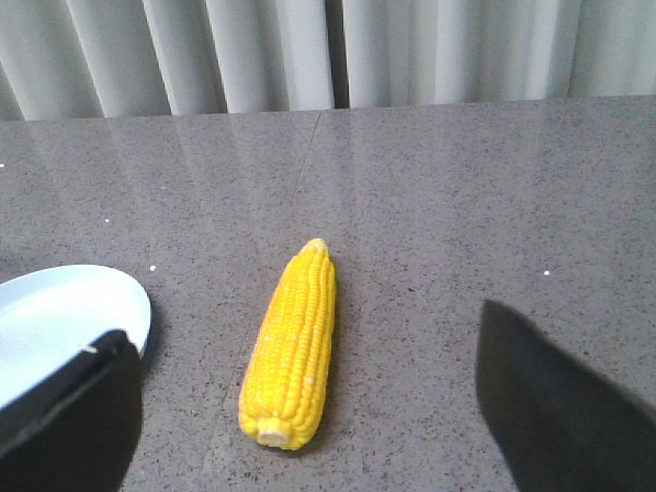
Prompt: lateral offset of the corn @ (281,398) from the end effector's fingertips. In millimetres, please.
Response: 16 mm left, approximately.

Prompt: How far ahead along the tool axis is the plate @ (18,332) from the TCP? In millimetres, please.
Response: Estimated 280 mm.

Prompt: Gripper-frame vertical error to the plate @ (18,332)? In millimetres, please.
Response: The gripper should go 171 mm down.

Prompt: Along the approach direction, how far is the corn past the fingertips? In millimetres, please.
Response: Approx. 156 mm.

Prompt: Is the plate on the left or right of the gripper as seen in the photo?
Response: Going by the photo, left.

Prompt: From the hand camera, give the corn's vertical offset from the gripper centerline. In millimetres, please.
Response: 136 mm down.

